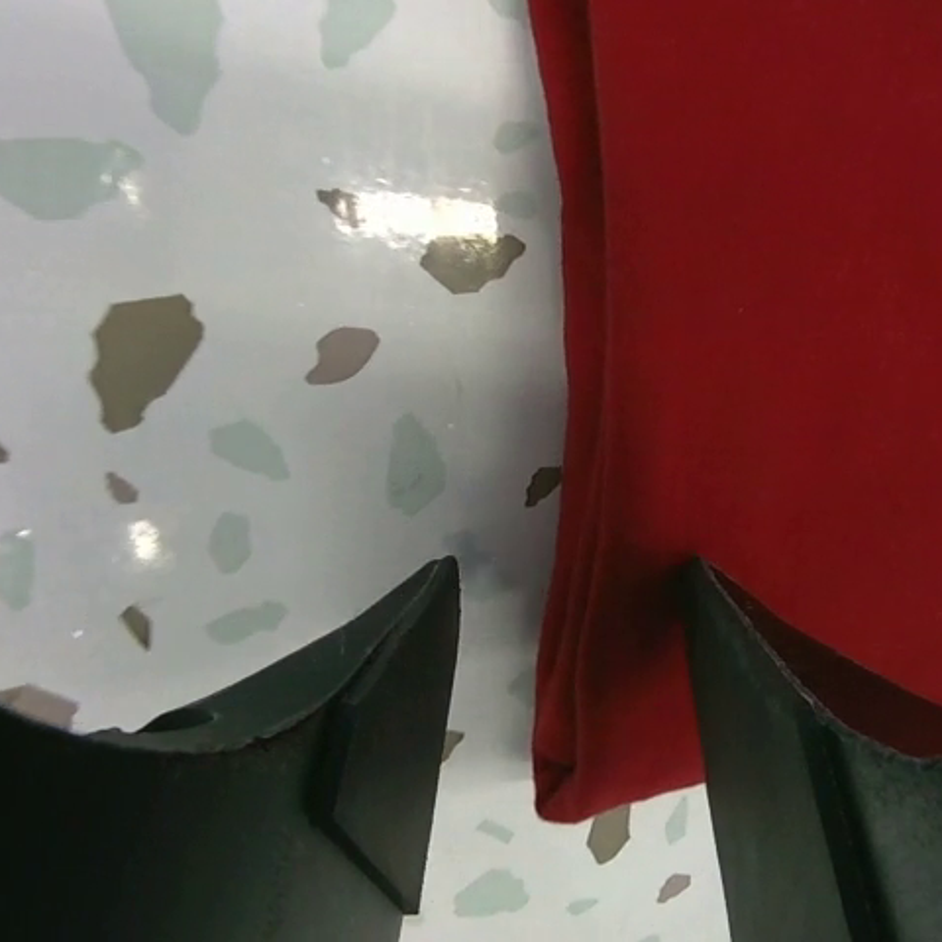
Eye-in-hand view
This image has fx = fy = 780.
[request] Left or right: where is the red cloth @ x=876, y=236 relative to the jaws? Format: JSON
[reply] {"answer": "right"}
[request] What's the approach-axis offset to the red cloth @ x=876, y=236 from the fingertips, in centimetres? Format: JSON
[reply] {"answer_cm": 6}
